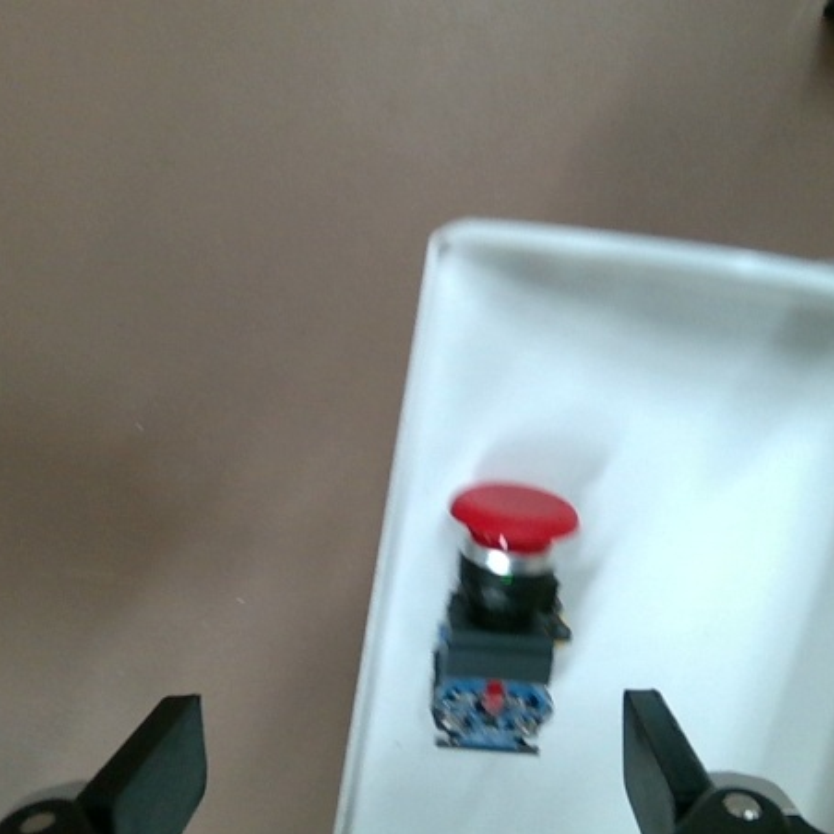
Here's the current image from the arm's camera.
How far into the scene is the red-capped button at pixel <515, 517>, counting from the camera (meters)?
Around 0.202 m.
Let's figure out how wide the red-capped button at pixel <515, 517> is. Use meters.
Around 0.036 m.
